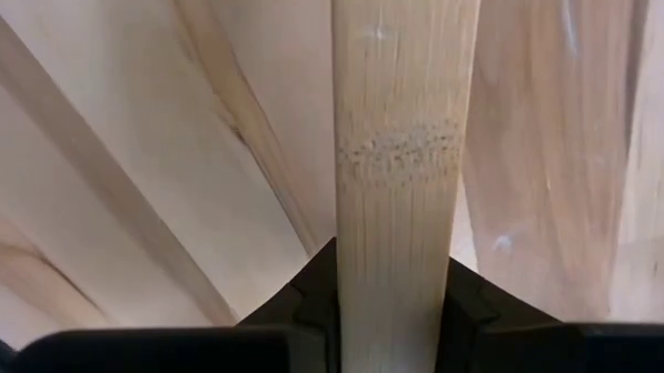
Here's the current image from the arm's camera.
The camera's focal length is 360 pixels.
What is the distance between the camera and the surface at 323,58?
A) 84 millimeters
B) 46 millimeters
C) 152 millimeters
A
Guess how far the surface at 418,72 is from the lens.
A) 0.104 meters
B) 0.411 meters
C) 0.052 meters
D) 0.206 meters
C
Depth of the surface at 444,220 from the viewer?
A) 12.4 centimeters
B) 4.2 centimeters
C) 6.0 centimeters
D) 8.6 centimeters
C
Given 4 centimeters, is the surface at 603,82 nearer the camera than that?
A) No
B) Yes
A
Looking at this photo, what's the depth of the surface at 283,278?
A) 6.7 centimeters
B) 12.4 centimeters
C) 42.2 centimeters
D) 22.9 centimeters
B
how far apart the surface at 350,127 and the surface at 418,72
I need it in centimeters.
1.3 centimeters
